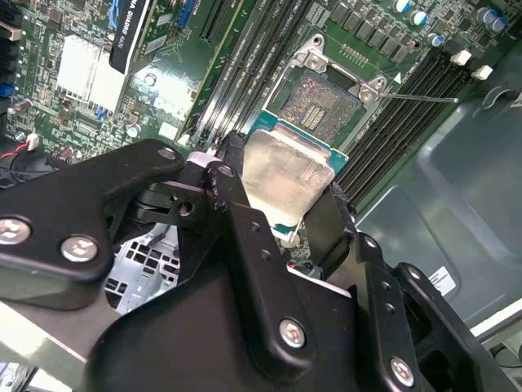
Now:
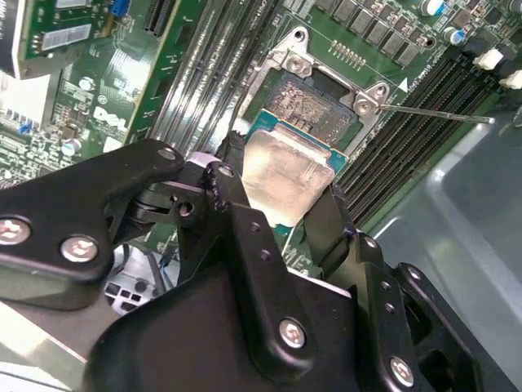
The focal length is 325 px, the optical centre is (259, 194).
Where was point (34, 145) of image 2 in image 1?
[103, 130]
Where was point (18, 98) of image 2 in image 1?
[100, 91]
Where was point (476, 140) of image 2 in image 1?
[456, 122]
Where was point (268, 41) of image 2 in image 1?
[293, 45]
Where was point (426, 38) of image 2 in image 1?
[414, 42]
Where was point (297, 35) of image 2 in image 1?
[315, 40]
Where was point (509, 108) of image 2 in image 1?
[480, 95]
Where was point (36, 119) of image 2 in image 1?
[110, 108]
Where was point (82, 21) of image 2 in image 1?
[164, 33]
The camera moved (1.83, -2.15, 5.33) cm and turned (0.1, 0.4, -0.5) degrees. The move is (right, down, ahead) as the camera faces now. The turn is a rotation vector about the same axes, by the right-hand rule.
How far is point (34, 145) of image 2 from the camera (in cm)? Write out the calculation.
Same point in image 1: (103, 130)
Lens distortion: small
With the camera's turn undone = (103, 130) rotated by (-0.1, -0.4, 0.5) degrees = (101, 129)
Disparity in x = 101 - 34 = 67 px
Pixels from centre = 101 - 259 = -158 px
Depth = (focal length * move right - pixels from centre * move ahead) / disparity = (325 * 1.83 - (-158) * 5.33) / 67 = (594.75 - (-842.14)) / 67 = 1436.89 / 67 = 21.4 cm
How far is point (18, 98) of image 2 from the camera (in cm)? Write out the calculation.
Same point in image 1: (100, 91)
Lens distortion: small
With the camera's turn undone = (100, 91) rotated by (-0.1, -0.4, 0.5) degrees = (98, 90)
Disparity in x = 98 - 18 = 80 px
Pixels from centre = 98 - 259 = -161 px
Depth = (focal length * move right - pixels from centre * move ahead) / disparity = (325 * 1.83 - (-161) * 5.33) / 80 = (594.75 - (-858.13)) / 80 = 1452.88 / 80 = 18.2 cm
